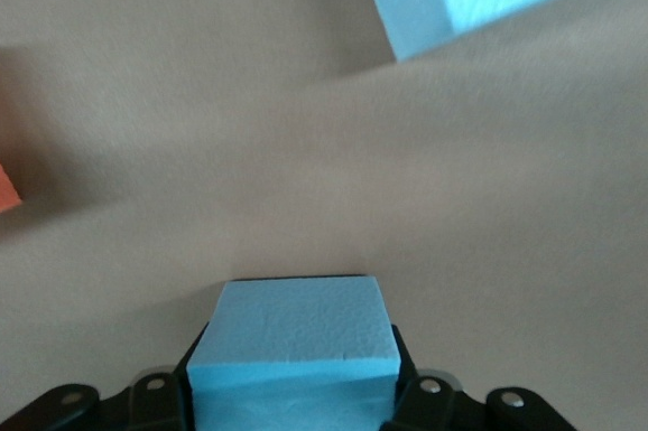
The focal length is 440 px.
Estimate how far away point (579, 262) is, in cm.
18.2
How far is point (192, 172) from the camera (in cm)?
16.5
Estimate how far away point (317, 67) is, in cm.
16.1
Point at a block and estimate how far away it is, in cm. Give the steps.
Pixel: (294, 365)
Edge pixels: (187, 368), (398, 368)
Size in pixels = 398 - 187 = 211 px
Physical size ≈ 5.8 cm
Depth = focal length * physical size / size in pixels = 440 * 5.8 / 211 = 12.1 cm
